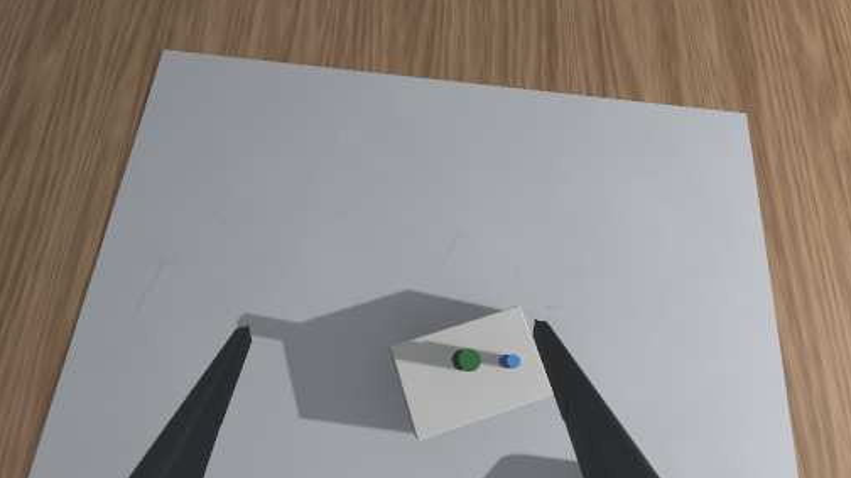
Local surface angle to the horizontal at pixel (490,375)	0°
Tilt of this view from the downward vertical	15°
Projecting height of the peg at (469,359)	0.9 inches
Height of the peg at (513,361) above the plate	0.7 inches
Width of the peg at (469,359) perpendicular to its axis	0.4 inches
